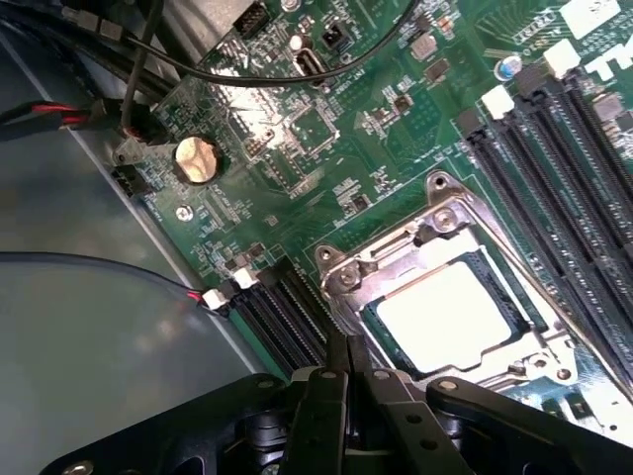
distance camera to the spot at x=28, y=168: 15.1 centimeters
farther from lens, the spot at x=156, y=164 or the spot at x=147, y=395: the spot at x=156, y=164
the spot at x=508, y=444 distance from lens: 8.6 centimeters
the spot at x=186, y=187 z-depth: 18.2 centimeters
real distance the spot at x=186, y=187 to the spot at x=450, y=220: 11.8 centimeters
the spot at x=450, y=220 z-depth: 14.8 centimeters
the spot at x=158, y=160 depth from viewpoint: 18.2 centimeters
